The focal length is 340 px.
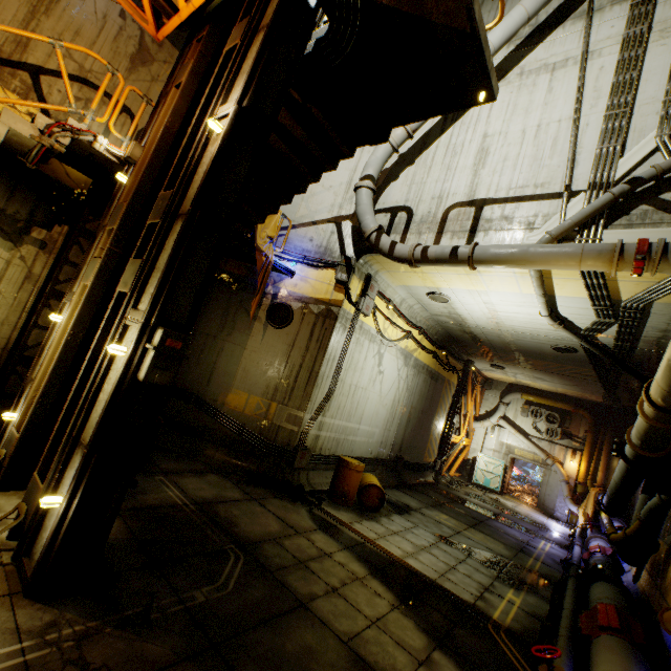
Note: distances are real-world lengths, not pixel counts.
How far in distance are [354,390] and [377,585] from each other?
6.05 meters

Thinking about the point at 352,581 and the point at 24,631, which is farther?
the point at 352,581

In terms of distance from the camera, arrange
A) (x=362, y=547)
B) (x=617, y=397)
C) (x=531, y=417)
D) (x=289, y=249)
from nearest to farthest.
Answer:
(x=362, y=547) → (x=289, y=249) → (x=617, y=397) → (x=531, y=417)

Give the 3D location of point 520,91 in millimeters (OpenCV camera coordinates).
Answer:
(4835, -6369, 8766)

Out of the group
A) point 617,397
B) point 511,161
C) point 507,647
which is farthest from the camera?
point 617,397

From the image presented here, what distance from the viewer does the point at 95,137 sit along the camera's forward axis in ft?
20.3

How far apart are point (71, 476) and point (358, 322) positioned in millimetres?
8262

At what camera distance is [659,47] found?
7.12 m

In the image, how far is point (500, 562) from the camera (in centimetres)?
905

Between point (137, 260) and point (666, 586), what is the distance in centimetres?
1241

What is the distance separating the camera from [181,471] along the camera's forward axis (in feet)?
26.2

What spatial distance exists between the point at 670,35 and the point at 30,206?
14.0 metres

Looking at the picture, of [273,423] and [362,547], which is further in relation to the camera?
[273,423]

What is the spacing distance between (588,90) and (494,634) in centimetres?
1128

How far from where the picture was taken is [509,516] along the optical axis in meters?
15.4

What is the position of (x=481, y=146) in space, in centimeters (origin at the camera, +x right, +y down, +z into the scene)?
(389, -503, 892)

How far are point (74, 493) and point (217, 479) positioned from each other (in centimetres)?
495

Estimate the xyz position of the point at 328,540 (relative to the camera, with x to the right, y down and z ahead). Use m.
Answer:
(-0.14, 4.25, 6.95)

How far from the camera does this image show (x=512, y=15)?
8062 mm

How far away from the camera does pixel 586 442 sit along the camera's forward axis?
63.6 ft

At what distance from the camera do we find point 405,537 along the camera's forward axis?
8.55 m

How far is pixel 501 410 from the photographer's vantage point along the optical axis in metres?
22.3

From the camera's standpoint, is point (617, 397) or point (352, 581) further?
point (617, 397)
